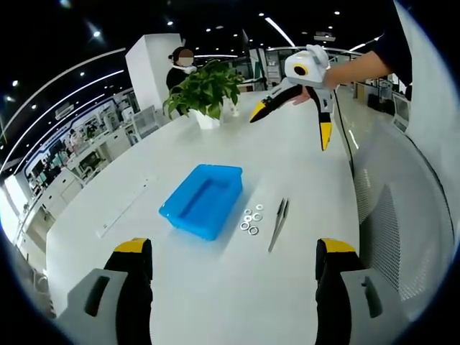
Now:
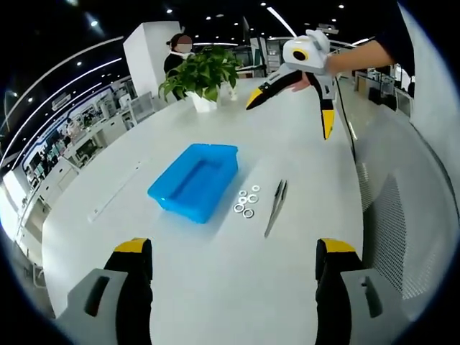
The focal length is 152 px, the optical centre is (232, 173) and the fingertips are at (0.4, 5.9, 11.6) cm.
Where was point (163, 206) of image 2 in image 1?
[174, 224]
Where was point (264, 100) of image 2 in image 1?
[266, 114]
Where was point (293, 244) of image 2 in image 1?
[294, 257]
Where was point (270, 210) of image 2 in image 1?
[273, 227]
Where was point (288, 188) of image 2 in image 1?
[289, 206]
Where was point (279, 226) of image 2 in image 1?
[281, 242]
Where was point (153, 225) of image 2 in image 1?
[162, 240]
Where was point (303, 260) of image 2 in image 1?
[304, 272]
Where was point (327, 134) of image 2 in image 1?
[325, 146]
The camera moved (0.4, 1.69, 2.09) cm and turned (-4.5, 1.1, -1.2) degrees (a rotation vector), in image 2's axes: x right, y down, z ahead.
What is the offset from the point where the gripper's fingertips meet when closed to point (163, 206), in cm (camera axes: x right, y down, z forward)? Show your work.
In image 1: (174, 224)
Lens distortion: small
Without the rotation = (174, 224) rotated by (4.5, -1.1, 1.2) degrees = (171, 210)
Shift in x = 171 - 163 = 8 px, too small to triangulate
Depth by eye ≈ 26.3 cm
Right of the camera ≈ -13.2 cm
Down from the camera ≈ 6.4 cm
From the fingertips = (right, down, depth) - fingertips = (-13.2, 6.4, 26.3) - (0.4, 5.9, 11.6) = (-13.6, 0.5, 14.7) cm
If I closed now, would that point be between the fingertips? no
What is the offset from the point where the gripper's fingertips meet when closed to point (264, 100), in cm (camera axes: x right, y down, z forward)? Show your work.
In image 1: (266, 114)
Lens distortion: too large to triangulate
Depth by eye ≈ 27.0 cm
Right of the camera ≈ 6.1 cm
Down from the camera ≈ -14.2 cm
From the fingertips = (right, down, depth) - fingertips = (6.1, -14.2, 27.0) - (0.4, 5.9, 11.6) = (5.7, -20.1, 15.4) cm
If I closed now, would that point be between the fingertips? no
